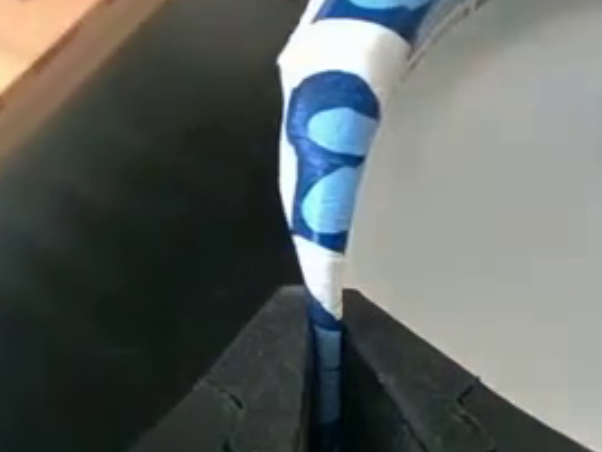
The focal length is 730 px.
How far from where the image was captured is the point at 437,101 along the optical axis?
0.129 meters

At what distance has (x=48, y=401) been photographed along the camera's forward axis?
0.307 metres

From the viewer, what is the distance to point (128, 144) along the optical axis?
365 millimetres

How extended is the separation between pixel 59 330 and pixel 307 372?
0.875ft

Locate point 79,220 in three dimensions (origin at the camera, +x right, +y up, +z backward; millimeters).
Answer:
(-108, 3, -347)

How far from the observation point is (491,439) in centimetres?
6.5

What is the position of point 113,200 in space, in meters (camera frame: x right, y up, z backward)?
(-0.093, 0.013, -0.351)

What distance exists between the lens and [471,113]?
13.3cm

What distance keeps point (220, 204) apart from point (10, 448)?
5.53 inches

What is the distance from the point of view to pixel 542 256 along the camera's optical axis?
0.478 ft

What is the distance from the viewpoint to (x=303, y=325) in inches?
3.61

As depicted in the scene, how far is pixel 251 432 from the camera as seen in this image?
0.211 ft

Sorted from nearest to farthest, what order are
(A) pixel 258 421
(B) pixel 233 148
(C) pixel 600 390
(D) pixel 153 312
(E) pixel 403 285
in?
(A) pixel 258 421
(E) pixel 403 285
(C) pixel 600 390
(D) pixel 153 312
(B) pixel 233 148

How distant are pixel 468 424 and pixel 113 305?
0.910 feet

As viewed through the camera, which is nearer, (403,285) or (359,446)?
(359,446)

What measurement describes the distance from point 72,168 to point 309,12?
29.7cm

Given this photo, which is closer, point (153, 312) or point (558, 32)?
point (558, 32)

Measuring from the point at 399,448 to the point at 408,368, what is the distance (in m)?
0.011

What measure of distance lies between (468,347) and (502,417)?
0.073m

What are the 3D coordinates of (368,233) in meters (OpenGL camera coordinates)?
(0.011, -0.001, -0.124)

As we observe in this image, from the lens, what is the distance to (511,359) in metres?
0.146

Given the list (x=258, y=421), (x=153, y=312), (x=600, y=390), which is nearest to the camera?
(x=258, y=421)

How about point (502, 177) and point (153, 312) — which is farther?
point (153, 312)
